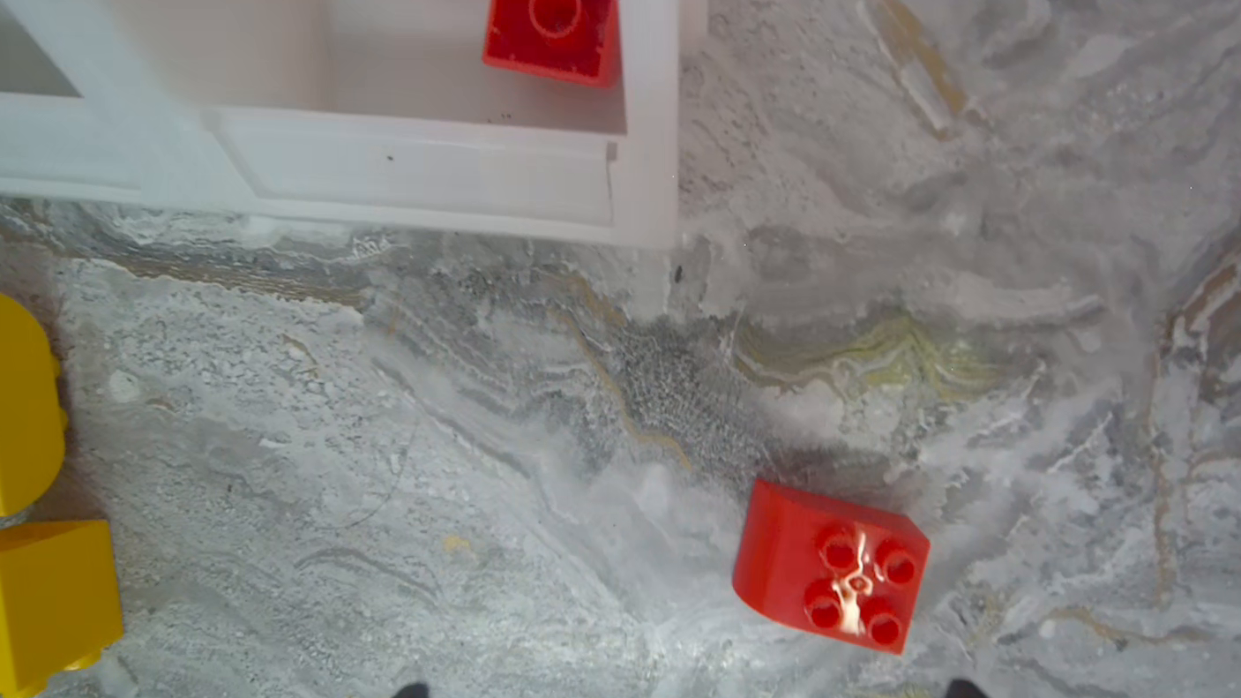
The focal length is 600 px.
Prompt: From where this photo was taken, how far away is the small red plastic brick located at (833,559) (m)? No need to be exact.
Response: About 0.16 m from the camera.

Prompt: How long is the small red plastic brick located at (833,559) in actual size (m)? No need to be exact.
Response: It comes to about 0.05 m.

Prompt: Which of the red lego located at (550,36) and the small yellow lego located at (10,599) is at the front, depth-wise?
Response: The red lego, it seems.

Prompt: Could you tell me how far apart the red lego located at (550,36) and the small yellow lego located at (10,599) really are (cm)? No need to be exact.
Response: Roughly 21 cm in a straight line.

